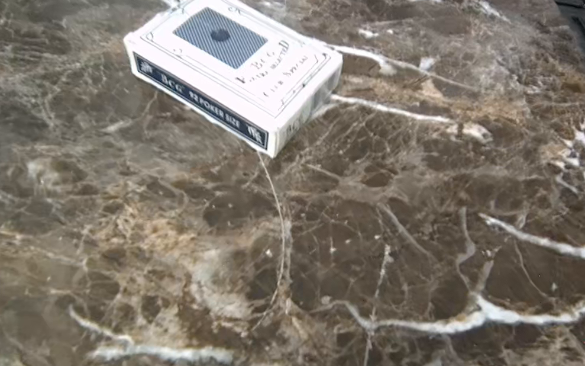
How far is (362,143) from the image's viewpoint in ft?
0.685

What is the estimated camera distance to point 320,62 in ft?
0.691

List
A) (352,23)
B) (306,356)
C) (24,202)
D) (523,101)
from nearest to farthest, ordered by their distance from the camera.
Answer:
(306,356) → (24,202) → (523,101) → (352,23)

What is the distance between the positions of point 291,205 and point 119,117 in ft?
0.304

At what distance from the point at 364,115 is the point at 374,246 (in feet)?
0.253

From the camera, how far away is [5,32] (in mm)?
221

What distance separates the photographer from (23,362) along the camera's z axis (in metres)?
0.128

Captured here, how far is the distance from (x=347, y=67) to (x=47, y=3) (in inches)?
6.89

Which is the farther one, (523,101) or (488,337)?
(523,101)

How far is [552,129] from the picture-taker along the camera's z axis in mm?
236

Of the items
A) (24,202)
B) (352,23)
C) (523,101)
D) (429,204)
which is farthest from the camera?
(352,23)

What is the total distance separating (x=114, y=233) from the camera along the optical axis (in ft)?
0.527

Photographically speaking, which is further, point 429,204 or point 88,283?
point 429,204

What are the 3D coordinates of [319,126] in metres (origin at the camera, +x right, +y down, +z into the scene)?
(0.014, -0.026, 0.211)

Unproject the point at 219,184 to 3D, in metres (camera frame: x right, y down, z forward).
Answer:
(-0.033, 0.002, 0.182)

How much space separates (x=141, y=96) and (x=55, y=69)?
0.151ft

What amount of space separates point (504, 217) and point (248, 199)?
0.407 ft

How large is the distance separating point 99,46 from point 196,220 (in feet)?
0.388

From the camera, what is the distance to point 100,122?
193mm

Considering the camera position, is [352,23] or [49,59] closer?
[49,59]

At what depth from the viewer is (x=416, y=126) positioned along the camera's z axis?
0.727ft

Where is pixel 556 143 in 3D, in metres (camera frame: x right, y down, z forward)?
(0.151, -0.020, 0.230)

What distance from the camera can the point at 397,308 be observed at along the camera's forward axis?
15.8 cm
